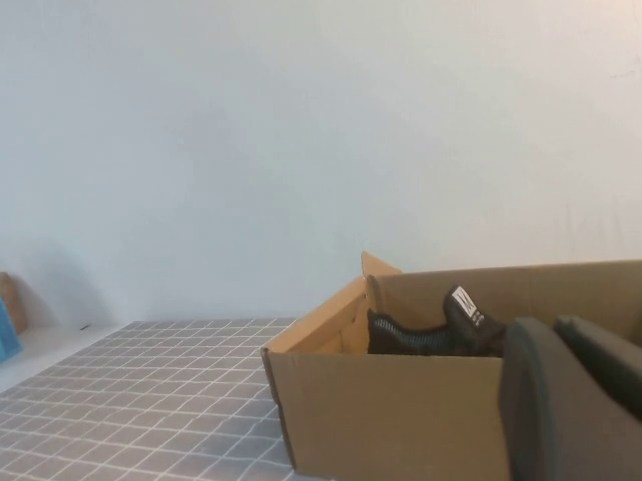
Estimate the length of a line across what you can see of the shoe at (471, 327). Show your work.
True size: about 3.8 cm
Opposite edges: (459, 342), (485, 312)
Size in the image = sqrt((485 - 459)^2 + (342 - 312)^2) = 40 px
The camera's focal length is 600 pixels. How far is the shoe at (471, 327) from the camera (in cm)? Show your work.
Distance from the camera = focal length * true size / size in the image = 600 * 3.8 / 40 = 57.0 cm
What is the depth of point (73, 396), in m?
0.856
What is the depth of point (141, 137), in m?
1.002
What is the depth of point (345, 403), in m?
0.513
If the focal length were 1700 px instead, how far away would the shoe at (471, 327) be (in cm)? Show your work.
Distance from the camera = focal length * true size / size in the image = 1700 * 3.8 / 40 = 161.5 cm
